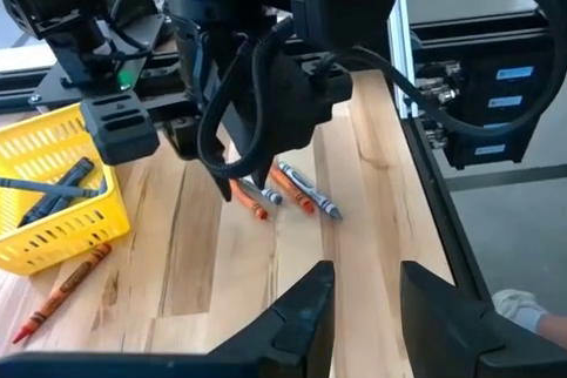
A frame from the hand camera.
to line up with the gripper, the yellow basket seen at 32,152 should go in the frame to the right.
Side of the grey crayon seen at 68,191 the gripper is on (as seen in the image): right
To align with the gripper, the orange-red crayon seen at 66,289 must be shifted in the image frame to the right.
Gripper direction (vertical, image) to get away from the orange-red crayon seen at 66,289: up.
